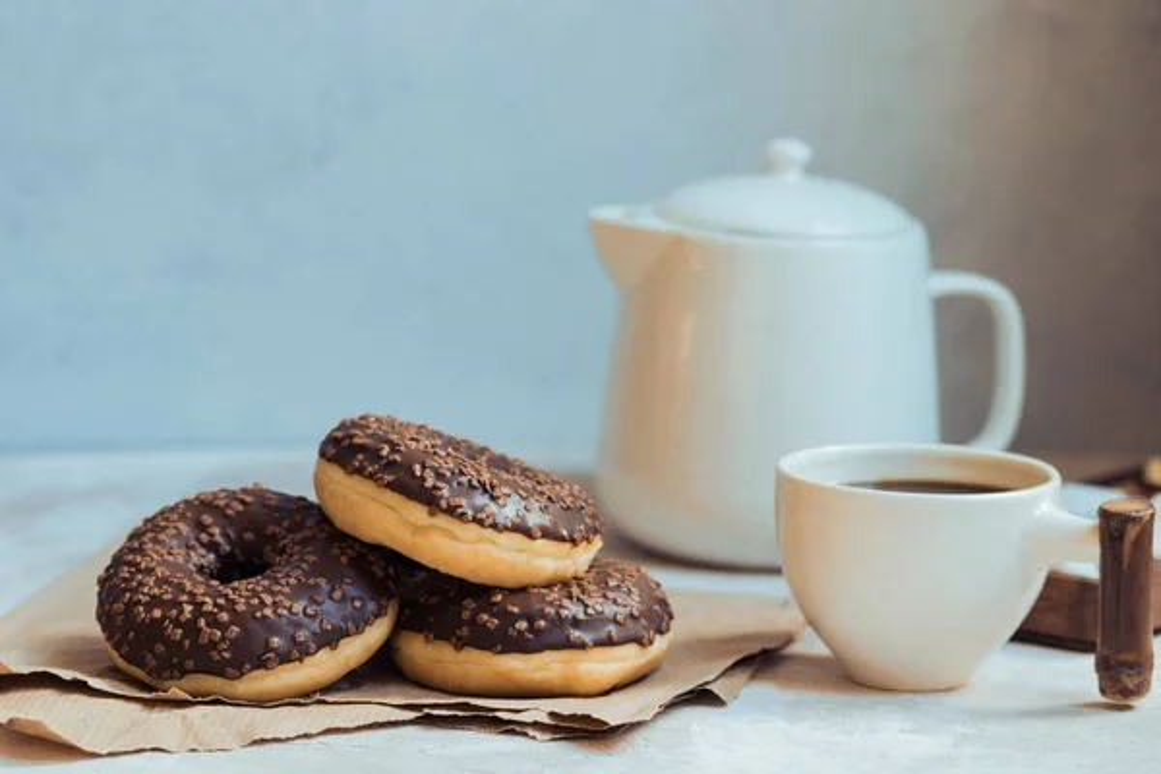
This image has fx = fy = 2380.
Input: How much does the stack of donuts measure along its longest side, in centimeters?
Output: 17.0 cm
Input: Quick check: how far is the chocolate donut at <244, 596> from the teapot lid at <784, 202>, in centimeters?
Output: 27.7 cm
Input: The length of the teapot lid is what, in centimeters?
Output: 9.5 cm
